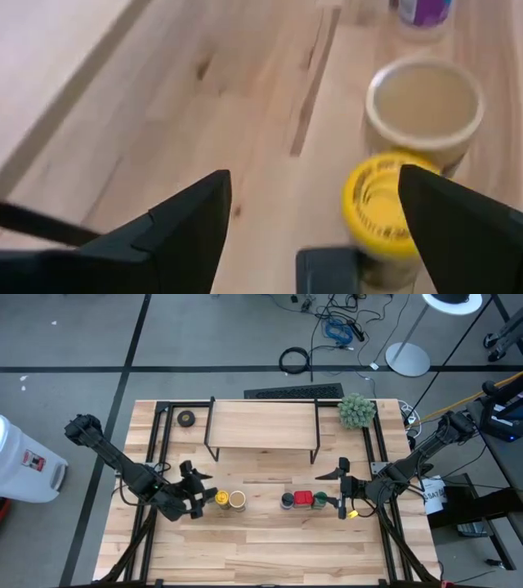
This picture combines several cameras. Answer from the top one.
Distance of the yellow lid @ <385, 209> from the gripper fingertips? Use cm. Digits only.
5.6
